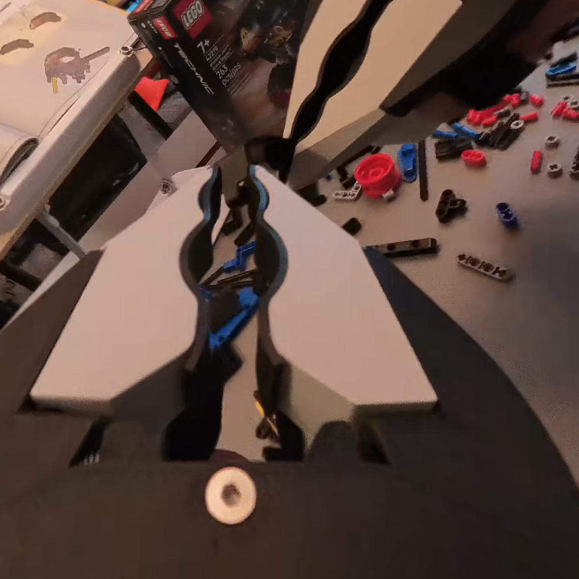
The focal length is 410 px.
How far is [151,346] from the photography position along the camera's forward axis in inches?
2.85

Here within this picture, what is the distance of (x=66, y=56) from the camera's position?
331mm

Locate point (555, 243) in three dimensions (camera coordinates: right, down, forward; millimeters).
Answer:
(143, -30, 245)

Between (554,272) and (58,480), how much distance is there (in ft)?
0.83

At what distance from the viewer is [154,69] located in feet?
11.00

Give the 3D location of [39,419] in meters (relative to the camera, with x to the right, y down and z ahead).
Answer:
(-0.038, 0.019, 0.061)

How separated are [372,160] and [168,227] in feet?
0.86

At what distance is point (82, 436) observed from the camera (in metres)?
0.06

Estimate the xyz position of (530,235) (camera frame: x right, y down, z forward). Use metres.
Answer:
(0.135, -0.036, 0.255)

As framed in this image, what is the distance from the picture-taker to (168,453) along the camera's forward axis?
0.27 m

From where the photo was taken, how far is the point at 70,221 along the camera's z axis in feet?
4.40

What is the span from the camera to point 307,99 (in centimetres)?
17.0

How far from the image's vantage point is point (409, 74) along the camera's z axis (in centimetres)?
13.7

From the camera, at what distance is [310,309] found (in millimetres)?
83
